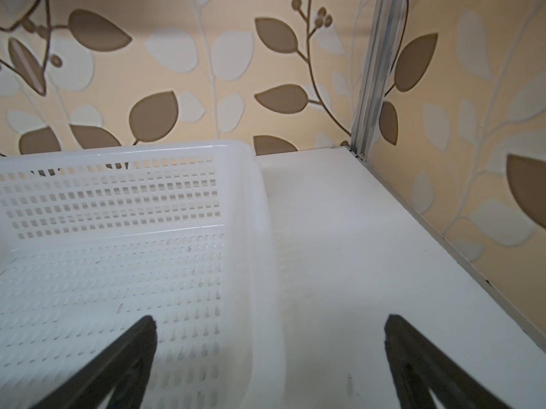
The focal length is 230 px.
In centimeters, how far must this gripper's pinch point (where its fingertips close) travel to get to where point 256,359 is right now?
1.8

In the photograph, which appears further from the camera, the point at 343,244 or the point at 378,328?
the point at 343,244

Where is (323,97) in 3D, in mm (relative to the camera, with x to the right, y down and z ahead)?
(104, -207, 471)

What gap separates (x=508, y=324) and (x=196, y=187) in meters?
0.341

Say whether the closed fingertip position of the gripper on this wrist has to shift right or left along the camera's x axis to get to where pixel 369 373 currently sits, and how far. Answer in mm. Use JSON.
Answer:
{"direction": "right", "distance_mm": 75}

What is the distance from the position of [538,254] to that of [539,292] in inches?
1.55

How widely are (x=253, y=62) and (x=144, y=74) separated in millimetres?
193

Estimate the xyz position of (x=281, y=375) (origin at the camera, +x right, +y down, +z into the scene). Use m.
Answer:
(0.003, 0.067, 0.098)

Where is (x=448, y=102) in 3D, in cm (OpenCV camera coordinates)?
(24.9, -13.7, 32.6)

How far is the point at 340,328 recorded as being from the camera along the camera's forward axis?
0.205 meters

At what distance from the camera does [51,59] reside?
0.364 metres

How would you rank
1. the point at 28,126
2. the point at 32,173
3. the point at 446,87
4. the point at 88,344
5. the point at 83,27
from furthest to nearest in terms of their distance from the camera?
the point at 28,126 > the point at 83,27 > the point at 446,87 > the point at 32,173 > the point at 88,344

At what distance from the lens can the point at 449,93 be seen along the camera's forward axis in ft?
1.059

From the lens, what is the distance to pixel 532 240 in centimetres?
24.9

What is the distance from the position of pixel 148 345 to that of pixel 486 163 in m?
0.382

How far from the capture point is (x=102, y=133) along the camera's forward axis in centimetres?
43.7

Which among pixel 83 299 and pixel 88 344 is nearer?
pixel 88 344

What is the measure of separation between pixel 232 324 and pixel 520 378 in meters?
0.231

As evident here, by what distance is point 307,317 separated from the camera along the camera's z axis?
0.214 meters

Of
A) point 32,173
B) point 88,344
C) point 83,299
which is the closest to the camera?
point 88,344

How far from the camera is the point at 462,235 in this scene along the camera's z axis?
1.078 ft

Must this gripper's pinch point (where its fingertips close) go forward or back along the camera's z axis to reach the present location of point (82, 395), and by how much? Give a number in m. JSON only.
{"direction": "back", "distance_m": 0.036}

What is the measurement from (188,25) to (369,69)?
33.4 centimetres

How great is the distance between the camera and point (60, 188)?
0.268m

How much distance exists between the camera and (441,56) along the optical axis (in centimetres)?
32.9

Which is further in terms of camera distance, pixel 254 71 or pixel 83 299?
pixel 254 71

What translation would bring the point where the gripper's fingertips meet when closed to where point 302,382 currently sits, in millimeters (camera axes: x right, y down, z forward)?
(24, 77, 81)
